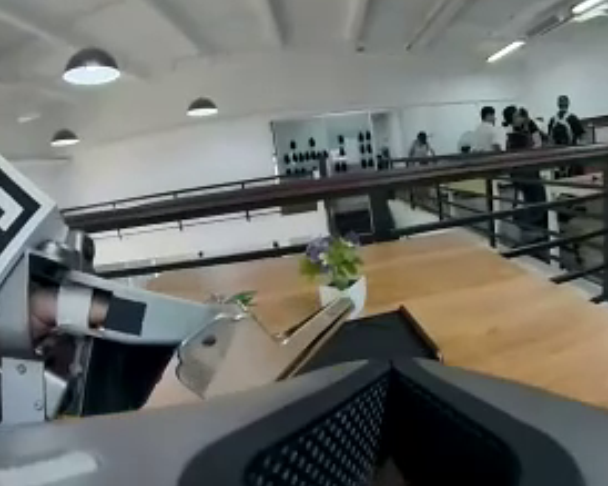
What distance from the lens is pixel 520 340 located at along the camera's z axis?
0.421 meters

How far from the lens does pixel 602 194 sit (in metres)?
1.212

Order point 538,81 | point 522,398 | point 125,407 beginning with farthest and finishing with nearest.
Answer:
point 538,81 → point 125,407 → point 522,398

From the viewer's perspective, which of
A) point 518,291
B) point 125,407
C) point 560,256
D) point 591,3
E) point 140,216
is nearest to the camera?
point 125,407

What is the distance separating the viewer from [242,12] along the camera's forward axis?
4141 millimetres

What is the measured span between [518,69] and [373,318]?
20.763 feet

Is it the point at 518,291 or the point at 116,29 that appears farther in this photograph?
the point at 116,29

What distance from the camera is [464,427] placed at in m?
0.067

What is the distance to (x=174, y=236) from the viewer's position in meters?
5.690

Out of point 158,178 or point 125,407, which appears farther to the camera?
point 158,178

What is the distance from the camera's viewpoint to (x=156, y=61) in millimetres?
5005

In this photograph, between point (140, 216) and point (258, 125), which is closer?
point (140, 216)

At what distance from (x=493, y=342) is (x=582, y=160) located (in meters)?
1.212

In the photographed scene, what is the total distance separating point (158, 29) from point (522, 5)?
5.316 metres

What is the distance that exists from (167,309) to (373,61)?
570.1cm

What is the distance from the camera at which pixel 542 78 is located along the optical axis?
4337 millimetres

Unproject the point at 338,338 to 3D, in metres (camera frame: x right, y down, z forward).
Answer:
(0.040, 0.121, 0.427)

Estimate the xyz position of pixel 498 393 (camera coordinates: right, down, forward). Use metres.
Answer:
(0.045, 0.039, 0.071)

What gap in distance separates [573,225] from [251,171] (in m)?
4.580

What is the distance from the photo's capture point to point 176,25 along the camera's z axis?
4.165m

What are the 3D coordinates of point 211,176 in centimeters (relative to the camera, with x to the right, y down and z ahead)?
(-148.5, -102.7, 544.0)

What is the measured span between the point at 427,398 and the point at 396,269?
0.785m

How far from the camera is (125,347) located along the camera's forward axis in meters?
0.208
